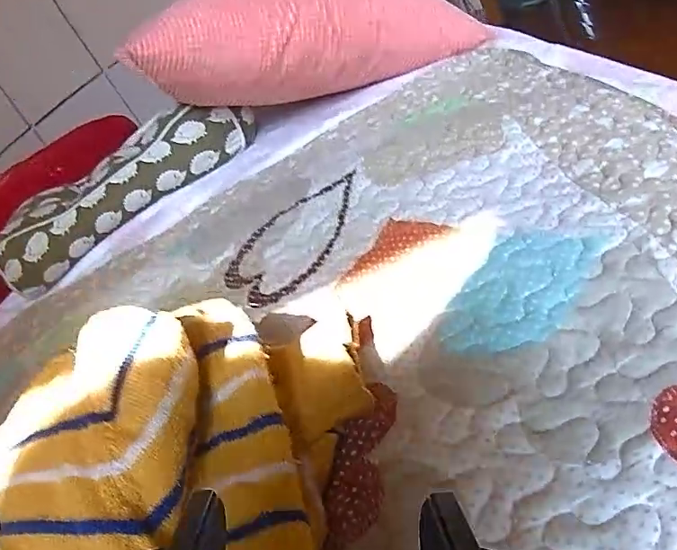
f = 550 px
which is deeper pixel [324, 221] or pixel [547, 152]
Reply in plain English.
It's pixel [324, 221].
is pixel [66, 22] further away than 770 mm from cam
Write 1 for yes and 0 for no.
1
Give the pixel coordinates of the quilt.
[645, 502]
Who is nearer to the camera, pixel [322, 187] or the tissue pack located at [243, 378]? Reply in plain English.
I can't tell, because I don't see any tissue pack.
